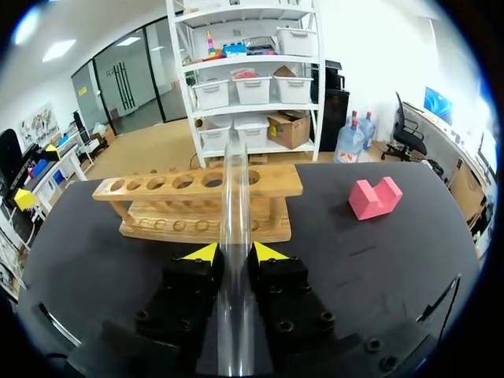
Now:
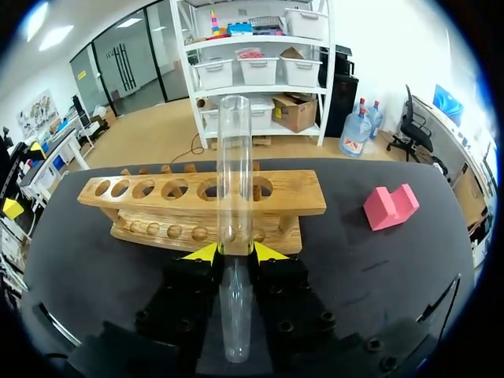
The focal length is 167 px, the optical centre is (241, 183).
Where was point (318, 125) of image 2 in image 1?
[312, 141]
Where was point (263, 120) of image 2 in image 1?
[259, 138]
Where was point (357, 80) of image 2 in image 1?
[348, 93]
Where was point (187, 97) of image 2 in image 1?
[185, 117]
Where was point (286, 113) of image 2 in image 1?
[280, 130]
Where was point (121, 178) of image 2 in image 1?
[134, 177]
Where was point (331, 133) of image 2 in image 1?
[325, 148]
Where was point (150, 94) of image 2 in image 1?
[148, 113]
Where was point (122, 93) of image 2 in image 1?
[121, 112]
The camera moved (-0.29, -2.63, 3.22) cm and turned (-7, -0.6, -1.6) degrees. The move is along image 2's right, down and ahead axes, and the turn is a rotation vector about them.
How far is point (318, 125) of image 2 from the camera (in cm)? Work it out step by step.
Match in image 1: (312, 141)
Lens distortion: too large to triangulate
Estimated depth ≈ 150.6 cm
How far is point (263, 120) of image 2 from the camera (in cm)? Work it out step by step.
Match in image 1: (259, 138)
Lens distortion: small
Corrected for the turn = (259, 138) rotated by (7, 0.6, 1.6) degrees = (263, 116)
Parallax in y = 116 - 120 = -4 px, too small to triangulate
Estimated depth ≈ 135.3 cm
